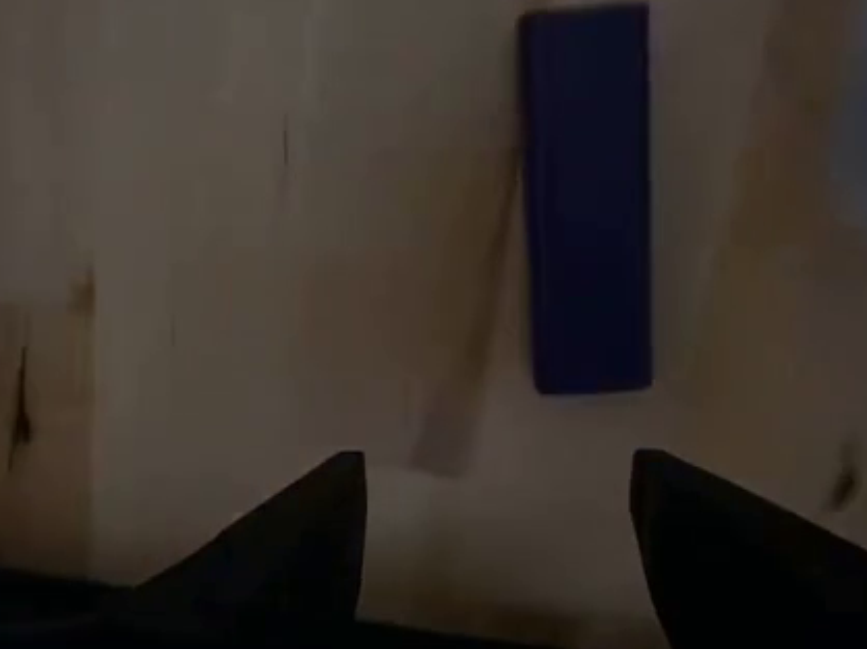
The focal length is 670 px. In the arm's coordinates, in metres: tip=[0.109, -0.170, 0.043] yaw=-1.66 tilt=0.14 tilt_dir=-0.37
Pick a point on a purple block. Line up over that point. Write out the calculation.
Purple block: pixel (592, 200)
Spot straight below the gripper: (470, 392)
Error right in the image: about 0.024 m
Error up in the image: about 0.045 m
Image right, in the arm's axes = (cos(yaw), sin(yaw)) = (cos(-1.66), sin(-1.66)) = (-0.089, -0.996)
Image up, in the arm's axes = (-sin(yaw), cos(yaw)) = (0.996, -0.089)
Move = error right * image right + error up * image up = 0.024 * (-0.089, -0.996) + 0.045 * (0.996, -0.089) = (0.043, -0.028) m
New position = tip + move = (0.109, -0.170) + (0.043, -0.028) = (0.152, -0.198) m
Distance to move = sqrt(0.043^2 + (-0.028)^2) = 0.051 m
Already lined up (within 0.02 m)? 0.051 >= 0.02, so no
